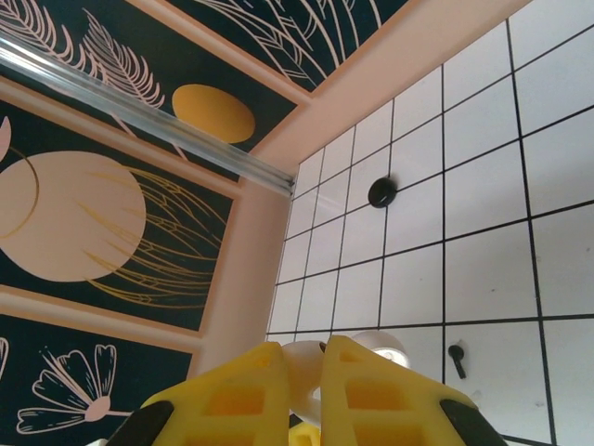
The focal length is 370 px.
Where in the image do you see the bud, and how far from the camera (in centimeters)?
(302, 363), 9.3 centimeters

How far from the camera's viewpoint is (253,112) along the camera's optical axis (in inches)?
29.40

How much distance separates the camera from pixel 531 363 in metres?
0.317

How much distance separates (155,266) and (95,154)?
249mm

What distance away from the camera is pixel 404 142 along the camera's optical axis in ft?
1.884

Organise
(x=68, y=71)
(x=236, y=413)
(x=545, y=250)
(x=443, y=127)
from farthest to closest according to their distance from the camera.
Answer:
(x=68, y=71), (x=443, y=127), (x=545, y=250), (x=236, y=413)

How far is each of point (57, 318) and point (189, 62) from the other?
0.497 meters

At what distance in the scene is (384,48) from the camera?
0.565 metres

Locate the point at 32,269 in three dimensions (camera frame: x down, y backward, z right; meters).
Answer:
(0.073, -0.613, -0.446)

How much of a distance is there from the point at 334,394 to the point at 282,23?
0.599 metres

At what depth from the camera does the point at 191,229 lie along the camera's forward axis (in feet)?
2.578

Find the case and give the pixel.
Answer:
(380, 347)

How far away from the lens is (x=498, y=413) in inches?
12.75

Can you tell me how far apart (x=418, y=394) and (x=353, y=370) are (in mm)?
14

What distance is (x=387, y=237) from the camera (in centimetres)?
53.1

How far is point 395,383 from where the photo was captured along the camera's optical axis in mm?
69

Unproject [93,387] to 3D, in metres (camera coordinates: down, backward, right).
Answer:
(0.271, -0.613, -0.343)

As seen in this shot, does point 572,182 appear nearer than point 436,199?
Yes

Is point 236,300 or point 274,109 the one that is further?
point 236,300
